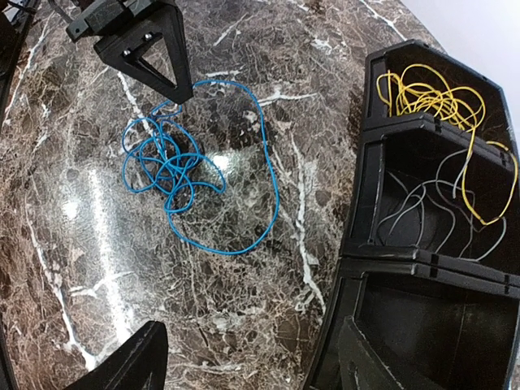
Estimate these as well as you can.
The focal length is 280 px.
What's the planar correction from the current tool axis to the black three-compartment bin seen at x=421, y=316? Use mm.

right 163 / down 112

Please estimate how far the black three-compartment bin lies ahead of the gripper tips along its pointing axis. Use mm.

85

